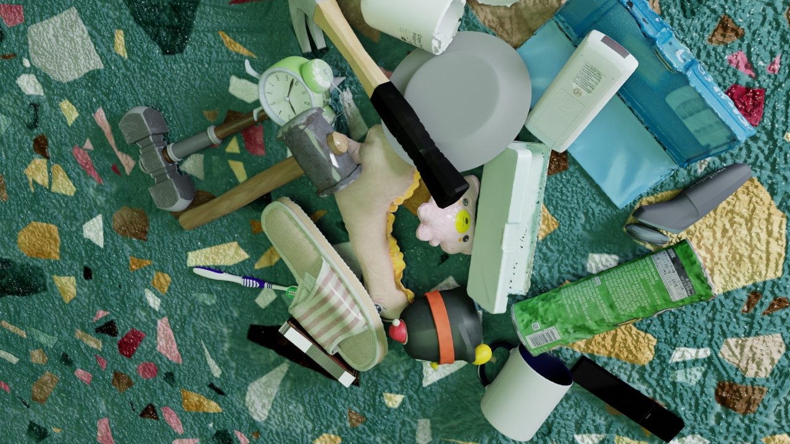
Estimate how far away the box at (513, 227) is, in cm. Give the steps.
Endpoints: (519, 141), (493, 314)
Physical span ~ 21.1 cm
Span in the image = sqrt((519 - 493)**2 + (314 - 141)**2) = 175 px
Focal length ~ 570 px
Distance = focal length * physical span / span in the image = 570 * 21.1 / 175 = 68.7 cm
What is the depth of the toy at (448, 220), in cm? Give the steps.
Endpoints: (467, 175), (467, 255)
Physical span ~ 9.9 cm
Span in the image = 255 - 175 = 80 px
Distance = focal length * physical span / span in the image = 570 * 9.9 / 80 = 70.5 cm
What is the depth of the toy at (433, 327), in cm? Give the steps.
Endpoints: (389, 327), (482, 327)
Physical span ~ 11.9 cm
Span in the image = 482 - 389 = 93 px
Distance = focal length * physical span / span in the image = 570 * 11.9 / 93 = 72.9 cm
